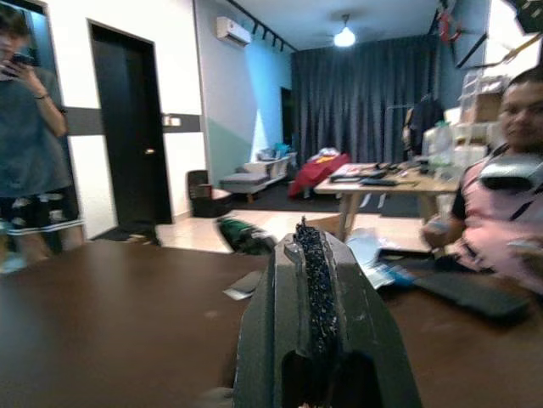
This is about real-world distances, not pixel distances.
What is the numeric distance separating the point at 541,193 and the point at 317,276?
40.75 inches

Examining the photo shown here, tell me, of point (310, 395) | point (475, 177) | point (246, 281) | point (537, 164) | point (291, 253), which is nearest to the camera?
point (310, 395)

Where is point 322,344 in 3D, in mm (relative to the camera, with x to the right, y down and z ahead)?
(10, 29, 68)

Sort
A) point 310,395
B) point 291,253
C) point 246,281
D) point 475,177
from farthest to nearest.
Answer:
1. point 475,177
2. point 246,281
3. point 291,253
4. point 310,395

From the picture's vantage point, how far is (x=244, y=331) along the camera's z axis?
0.072 meters

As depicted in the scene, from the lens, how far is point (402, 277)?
0.578 meters

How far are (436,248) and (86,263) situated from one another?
996mm

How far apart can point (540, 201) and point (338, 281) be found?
1.032m

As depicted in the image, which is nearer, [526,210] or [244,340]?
[244,340]

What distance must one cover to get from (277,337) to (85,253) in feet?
3.034

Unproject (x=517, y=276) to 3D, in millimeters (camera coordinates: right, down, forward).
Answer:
(615, 190, 853)

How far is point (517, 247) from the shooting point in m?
0.870

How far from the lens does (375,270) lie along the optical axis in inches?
23.11

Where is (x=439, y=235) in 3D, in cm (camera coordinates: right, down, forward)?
(51.9, 10.7, 105.8)

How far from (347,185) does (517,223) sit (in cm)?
70.5

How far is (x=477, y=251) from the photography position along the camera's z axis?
94.4 centimetres

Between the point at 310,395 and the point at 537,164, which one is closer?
the point at 310,395

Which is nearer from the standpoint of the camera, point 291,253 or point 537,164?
point 291,253

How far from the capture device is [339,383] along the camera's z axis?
68mm

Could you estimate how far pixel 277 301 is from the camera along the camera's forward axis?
75 millimetres

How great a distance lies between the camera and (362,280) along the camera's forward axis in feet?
0.270

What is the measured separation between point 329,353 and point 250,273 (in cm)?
62.9

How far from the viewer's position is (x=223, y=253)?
81.7 centimetres
